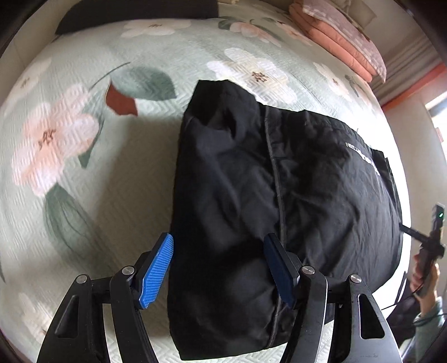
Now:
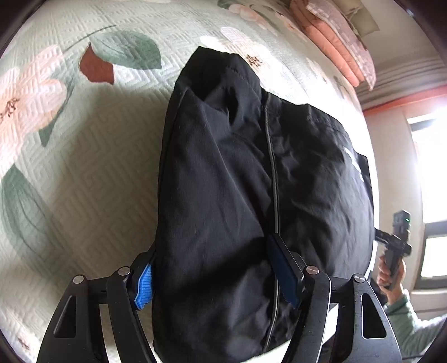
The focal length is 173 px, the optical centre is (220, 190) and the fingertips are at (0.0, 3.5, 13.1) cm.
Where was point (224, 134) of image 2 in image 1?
[227, 148]
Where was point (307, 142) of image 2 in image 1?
[306, 144]
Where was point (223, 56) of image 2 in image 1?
[216, 85]
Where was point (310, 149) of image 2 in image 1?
[309, 149]
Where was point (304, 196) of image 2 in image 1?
[303, 189]
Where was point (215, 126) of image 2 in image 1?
[217, 144]
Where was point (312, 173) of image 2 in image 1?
[310, 169]
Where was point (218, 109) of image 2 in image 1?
[220, 129]
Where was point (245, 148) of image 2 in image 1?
[246, 156]
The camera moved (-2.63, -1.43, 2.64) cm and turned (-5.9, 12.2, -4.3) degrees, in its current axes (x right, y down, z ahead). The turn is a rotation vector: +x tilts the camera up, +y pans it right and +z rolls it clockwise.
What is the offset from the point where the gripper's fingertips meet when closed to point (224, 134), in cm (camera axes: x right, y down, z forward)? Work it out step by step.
In image 1: (227, 148)
Lens distortion: small
With the camera's turn undone = (227, 148) rotated by (5.9, -12.2, 4.3) degrees = (193, 127)
Parallax in x = 193 − 224 = -31 px
Pixels from centre = 193 − 220 = -27 px
Depth = (focal length × move right − pixels from centre × move ahead) ÷ parallax = (173 × (-2.63) − (-27) × 2.64) ÷ (-31) = (-454.99 − (-71.28)) ÷ (-31) = -383.71 ÷ (-31) = 12.4 cm
Right of the camera = (x − centre x) × depth ÷ focal length = (224 − 220) × 12.4 ÷ 173 = 0.3 cm
Down from the camera = (y − centre y) × depth ÷ focal length = (134 − 190) × 12.4 ÷ 173 = -4.0 cm
From the fingertips = (right, down, depth) − fingertips = (0.3, -4.0, 12.4) − (0.0, 3.5, 13.1) = (0.3, -7.5, -0.7) cm
If I closed now, would that point be between the fingertips? no
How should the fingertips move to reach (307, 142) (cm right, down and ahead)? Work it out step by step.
In image 1: (306, 144)
Lens distortion: significant, but it mostly cancels in the depth
With the camera's turn undone = (306, 144) rotated by (5.9, -12.2, 4.3) degrees = (269, 134)
Parallax in x = 269 − 307 = -38 px
Pixels from centre = 269 − 220 = 49 px
Depth = (focal length × move right − pixels from centre × move ahead) ÷ parallax = (173 × (-2.63) − 49 × 2.64) ÷ (-38) = (-454.99 − 129.36) ÷ (-38) = -584.35 ÷ (-38) = 15.4 cm
Right of the camera ≈ 8.8 cm
Down from the camera ≈ -4.8 cm
From the fingertips = (right, down, depth) − fingertips = (8.8, -4.8, 15.4) − (0.0, 3.5, 13.1) = (8.8, -8.3, 2.3) cm
If I closed now, would that point be between the fingertips? no
